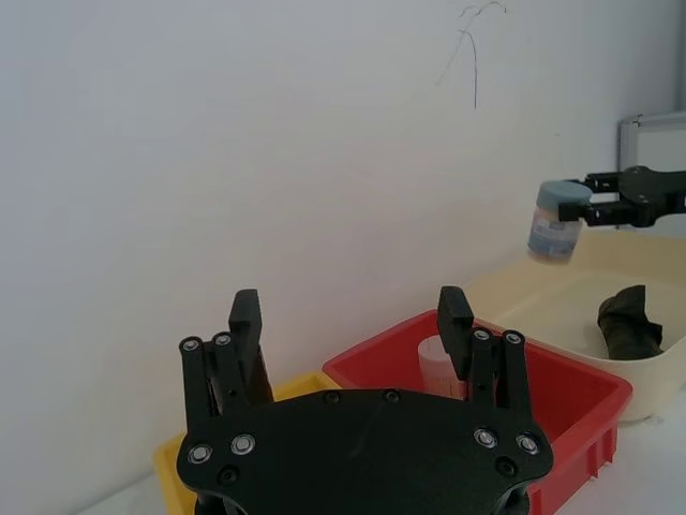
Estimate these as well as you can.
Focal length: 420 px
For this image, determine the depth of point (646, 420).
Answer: 15.7 inches
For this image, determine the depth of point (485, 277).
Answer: 23.8 inches
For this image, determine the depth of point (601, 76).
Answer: 32.1 inches
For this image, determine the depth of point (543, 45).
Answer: 27.8 inches
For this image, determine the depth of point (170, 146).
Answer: 16.5 inches
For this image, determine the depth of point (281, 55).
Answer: 18.3 inches
